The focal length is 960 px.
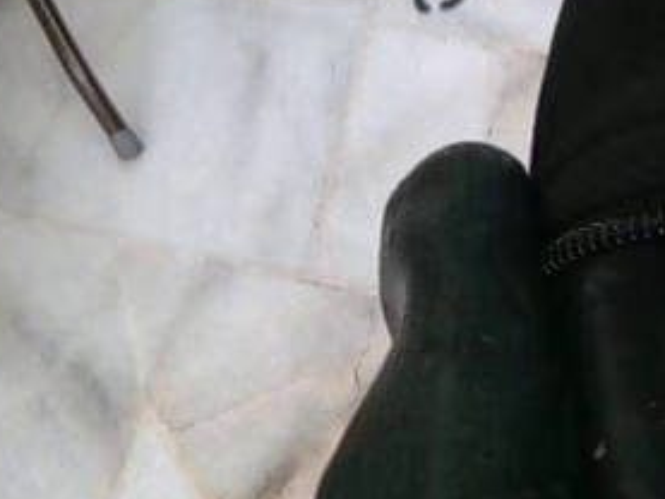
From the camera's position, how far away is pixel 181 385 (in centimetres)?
87.4

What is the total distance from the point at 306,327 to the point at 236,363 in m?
0.07

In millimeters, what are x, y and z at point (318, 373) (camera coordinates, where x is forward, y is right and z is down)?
(821, -10, 103)

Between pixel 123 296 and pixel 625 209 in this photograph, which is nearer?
pixel 625 209

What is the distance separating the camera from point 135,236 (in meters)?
0.93

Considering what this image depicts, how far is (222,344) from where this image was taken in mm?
868

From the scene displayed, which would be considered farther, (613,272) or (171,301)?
(171,301)

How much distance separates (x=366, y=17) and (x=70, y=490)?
49.9cm

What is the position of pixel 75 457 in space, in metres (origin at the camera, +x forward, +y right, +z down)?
(0.898, -0.223, 0.183)

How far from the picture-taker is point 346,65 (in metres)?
0.89

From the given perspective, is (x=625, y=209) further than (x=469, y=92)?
No

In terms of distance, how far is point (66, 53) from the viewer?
90.8 cm

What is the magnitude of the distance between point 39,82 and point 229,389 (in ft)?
1.34

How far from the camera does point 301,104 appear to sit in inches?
35.31

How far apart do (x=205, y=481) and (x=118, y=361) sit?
143 mm

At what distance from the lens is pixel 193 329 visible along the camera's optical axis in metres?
0.88

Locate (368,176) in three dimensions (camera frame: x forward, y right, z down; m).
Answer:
(0.853, 0.034, -0.065)

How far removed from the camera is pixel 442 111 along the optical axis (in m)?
0.84

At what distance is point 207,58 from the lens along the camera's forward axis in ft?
3.13

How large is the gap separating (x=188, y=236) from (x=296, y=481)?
249 mm

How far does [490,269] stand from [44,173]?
0.98 meters
